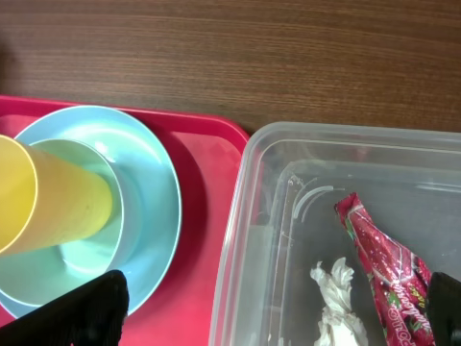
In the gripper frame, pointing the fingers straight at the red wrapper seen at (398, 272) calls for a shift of 8.3 cm right and 8.0 cm down.
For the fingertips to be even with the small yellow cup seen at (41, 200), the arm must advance 8.4 cm.
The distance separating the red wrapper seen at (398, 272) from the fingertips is 14.8 cm.
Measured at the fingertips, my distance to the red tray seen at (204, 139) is 19.2 cm.
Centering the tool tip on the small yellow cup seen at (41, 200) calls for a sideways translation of 13.7 cm left.
